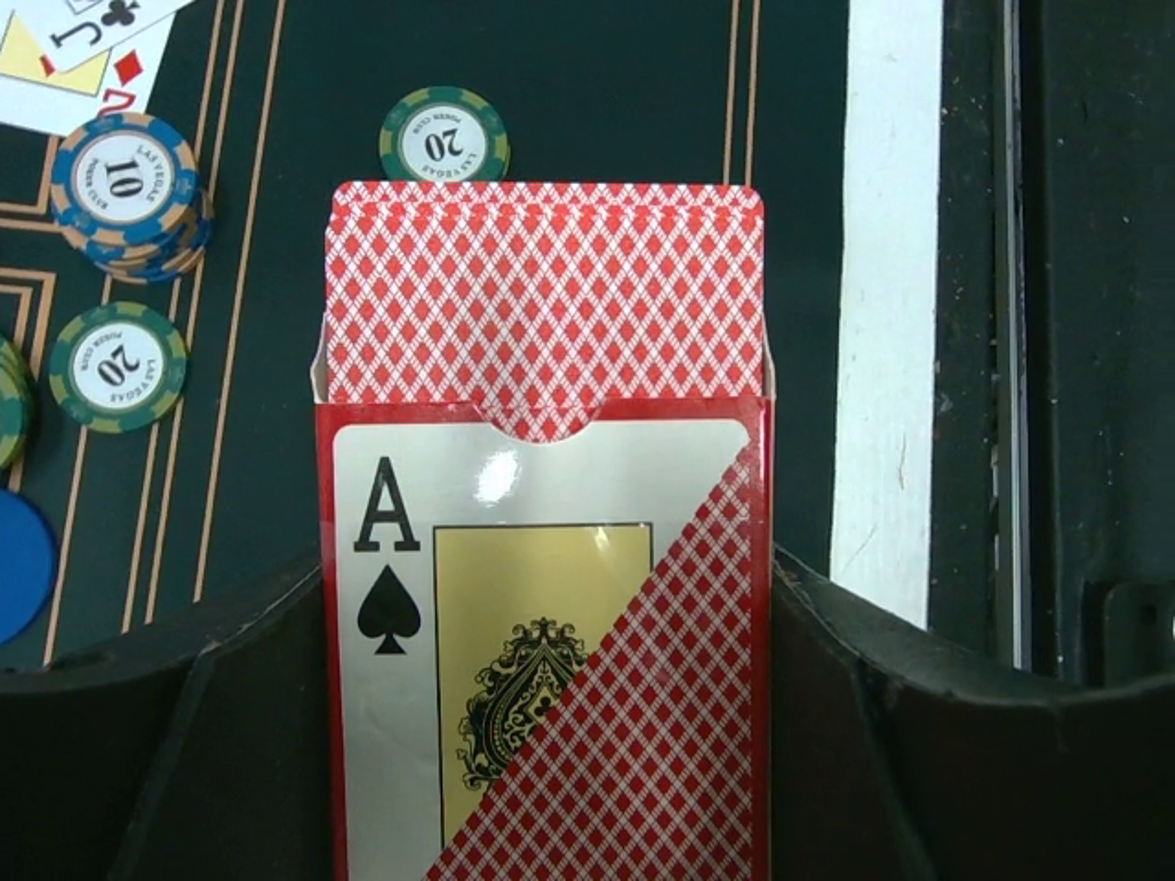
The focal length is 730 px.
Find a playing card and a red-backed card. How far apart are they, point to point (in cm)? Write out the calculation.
Playing card: pixel (46, 101), depth ≈ 22.4 cm
Red-backed card: pixel (544, 375), depth ≈ 10.1 cm
Difference in the image plane ≈ 19.1 cm
Depth difference = 22.4 - 10.1 = 12.3 cm
Total distance = √(difference in the image plane² + depth difference²) = √(19.1² + 12.3²) = 22.7 cm
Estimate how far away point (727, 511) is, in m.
0.100
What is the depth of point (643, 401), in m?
0.101
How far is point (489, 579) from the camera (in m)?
0.099
